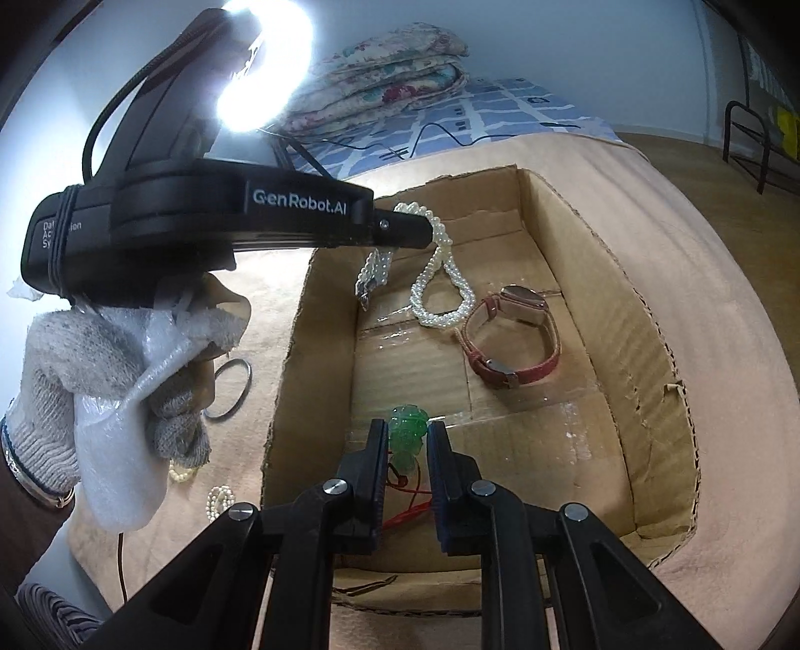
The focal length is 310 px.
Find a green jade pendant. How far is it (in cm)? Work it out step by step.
Pixel: (409, 420)
Edge pixels: (395, 468), (414, 405)
Span in the image = sqrt((414 - 395)^2 + (468 - 405)^2) = 66 px
True span: about 2.7 cm
Depth = focal length * true span / span in the image = 310 * 2.7 / 66 = 12.7 cm
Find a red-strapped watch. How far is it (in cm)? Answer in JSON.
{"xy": [518, 303], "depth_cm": 17.2}
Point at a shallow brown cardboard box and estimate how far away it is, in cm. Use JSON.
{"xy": [598, 434], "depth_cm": 13.0}
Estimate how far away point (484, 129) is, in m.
0.484
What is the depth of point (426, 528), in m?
0.136
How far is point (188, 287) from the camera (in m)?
0.091
